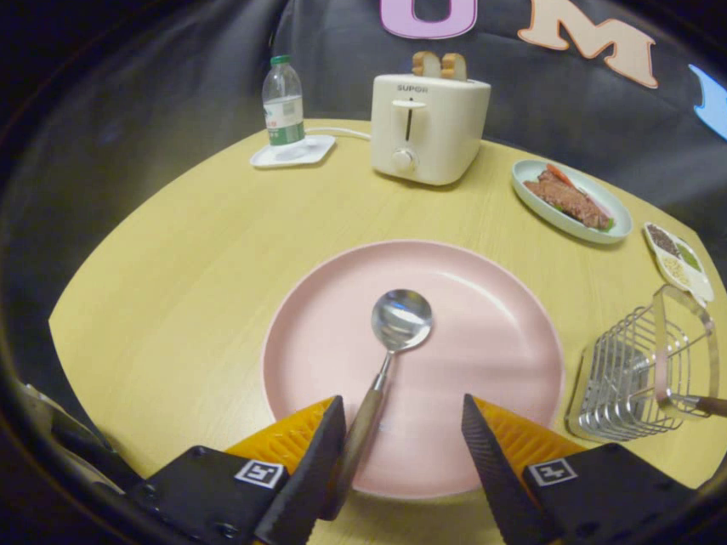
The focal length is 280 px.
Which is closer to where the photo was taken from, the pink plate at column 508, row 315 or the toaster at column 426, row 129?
pink plate
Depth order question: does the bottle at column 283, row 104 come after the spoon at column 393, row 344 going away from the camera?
yes
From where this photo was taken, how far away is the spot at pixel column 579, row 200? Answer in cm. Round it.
27
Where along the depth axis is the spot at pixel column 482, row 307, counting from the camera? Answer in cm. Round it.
21
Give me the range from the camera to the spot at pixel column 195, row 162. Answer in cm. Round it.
72
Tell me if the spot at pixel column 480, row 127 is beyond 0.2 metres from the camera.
yes
